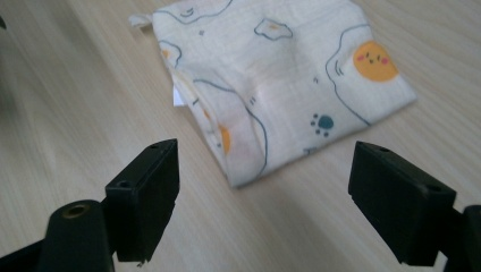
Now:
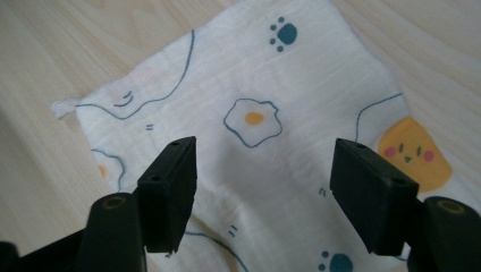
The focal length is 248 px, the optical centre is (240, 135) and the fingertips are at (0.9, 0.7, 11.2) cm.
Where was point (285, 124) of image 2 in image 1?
[294, 34]
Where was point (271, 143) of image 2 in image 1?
[285, 41]
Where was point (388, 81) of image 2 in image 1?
[360, 15]
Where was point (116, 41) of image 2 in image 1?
out of view
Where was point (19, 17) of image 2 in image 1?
out of view
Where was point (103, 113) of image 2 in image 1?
[172, 18]
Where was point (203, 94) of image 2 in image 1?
[241, 15]
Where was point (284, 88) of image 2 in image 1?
[294, 19]
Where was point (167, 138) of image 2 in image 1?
[213, 41]
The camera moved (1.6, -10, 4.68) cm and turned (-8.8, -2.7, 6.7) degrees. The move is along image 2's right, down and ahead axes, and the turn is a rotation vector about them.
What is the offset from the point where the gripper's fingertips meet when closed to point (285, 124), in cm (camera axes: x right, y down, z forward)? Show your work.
Match in image 1: (294, 34)
Lens distortion: small
With the camera's turn undone = (294, 34) rotated by (8.8, 2.7, -6.7) degrees = (296, -22)
Shift in y = -22 − 124 = -146 px
Pixels from centre = -22 − 135 = -157 px
Depth = (focal length × move down − pixels from centre × move ahead) / shift = (248 × (-10) − (-157) × 4.68) / (-146) = (-2480 − (-734.76)) / (-146) = -1745.24 / (-146) = 12.0 cm
Right of the camera = (x − centre x) × depth / focal length = (285 − 240) × 12.0 / 248 = 2.2 cm
Down from the camera = (y − centre y) × depth / focal length = (124 − 135) × 12.0 / 248 = -0.5 cm
From the fingertips = (right, down, depth) − fingertips = (2.2, -0.5, 12.0) − (0.9, 0.7, 11.2) = (1.3, -1.2, 0.8) cm
Between the fingers? maybe
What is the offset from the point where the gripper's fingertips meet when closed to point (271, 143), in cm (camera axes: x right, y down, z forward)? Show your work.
Match in image 1: (285, 41)
Lens distortion: small
With the camera's turn undone = (285, 41) rotated by (8.8, 2.7, -6.7) degrees = (286, -13)
Shift in y = -13 − 143 = -156 px
Pixels from centre = -13 − 135 = -148 px
Depth = (focal length × move down − pixels from centre × move ahead) / shift = (248 × (-10) − (-148) × 4.68) / (-156) = (-2480 − (-692.64)) / (-156) = -1787.36 / (-156) = 11.5 cm
Right of the camera = (x − centre x) × depth / focal length = (271 − 240) × 11.5 / 248 = 1.4 cm
Down from the camera = (y − centre y) × depth / focal length = (143 − 135) × 11.5 / 248 = 0.4 cm
From the fingertips = (right, down, depth) − fingertips = (1.4, 0.4, 11.5) − (0.9, 0.7, 11.2) = (0.5, -0.3, 0.3) cm
Between the fingers? yes
